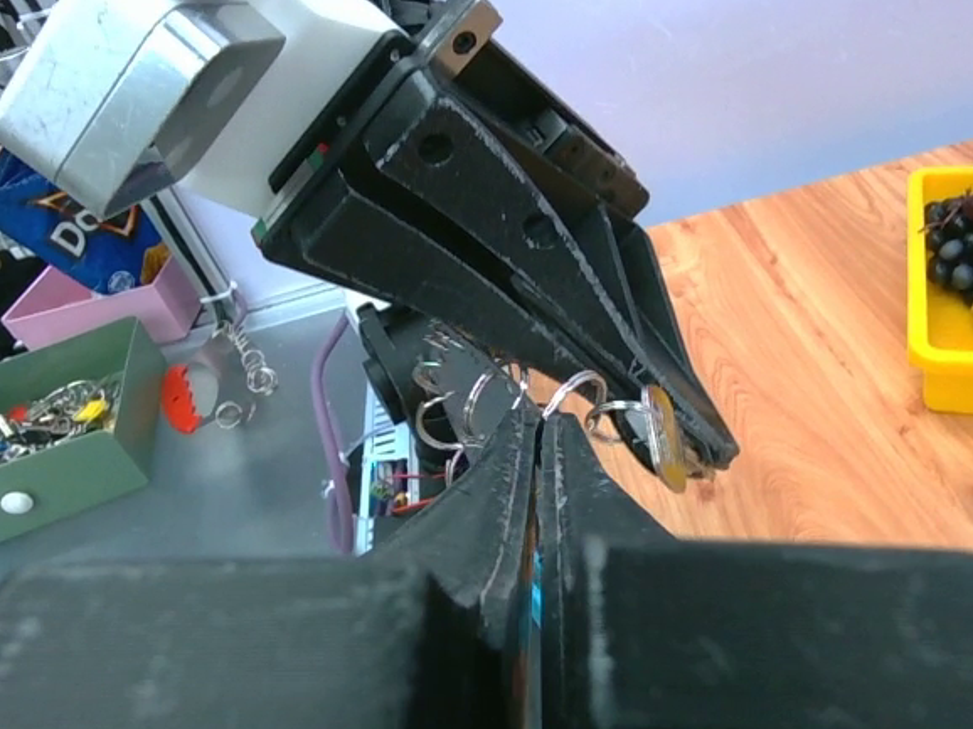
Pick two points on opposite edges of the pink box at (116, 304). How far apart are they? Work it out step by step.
Actual size ≈ 19.6 cm
Edges: (6, 312), (198, 299)
Size in the image = √((198 - 6)² + (312 - 299)²) = 192 px
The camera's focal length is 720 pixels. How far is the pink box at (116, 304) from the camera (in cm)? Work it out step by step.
Depth = focal length · actual size / size in the image = 720 · 19.6 / 192 = 73.5 cm
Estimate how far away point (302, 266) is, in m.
0.176
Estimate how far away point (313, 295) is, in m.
0.786
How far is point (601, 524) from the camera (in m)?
0.088
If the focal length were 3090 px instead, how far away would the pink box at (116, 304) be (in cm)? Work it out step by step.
Depth = focal length · actual size / size in the image = 3090 · 19.6 / 192 = 315.4 cm
